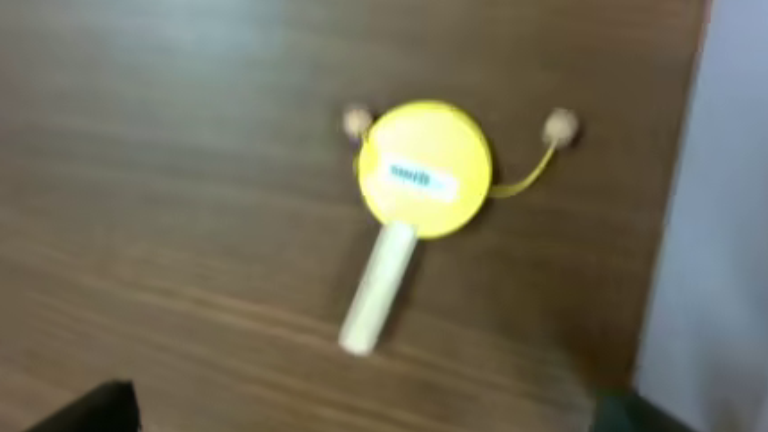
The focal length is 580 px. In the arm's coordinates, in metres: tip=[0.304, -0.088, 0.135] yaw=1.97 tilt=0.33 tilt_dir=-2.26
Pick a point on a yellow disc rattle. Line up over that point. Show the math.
Yellow disc rattle: pixel (425, 167)
Spot straight below the gripper: (420, 235)
Error right in the picture ≈ 0.001 m
Error up in the picture ≈ 0.027 m
Picture right, in the arm's axes = (cos(yaw), sin(yaw)) = (cos(1.97), sin(1.97)) = (-0.389, 0.921)
Picture up, in the arm's axes = (-sin(yaw), cos(yaw)) = (-0.921, -0.389)
Move = error right × picture right + error up × picture up = 0.001 × (-0.389, 0.921) + 0.027 × (-0.921, -0.389) = (-0.025, -0.010) m
Target = tip + move = (0.304, -0.088) + (-0.025, -0.010) = (0.279, -0.098) m
Distance to move = √((-0.025)² + (-0.010)²) = 0.027 m
Lined up already (within 0.02 m)? 0.027 ≥ 0.02, so no
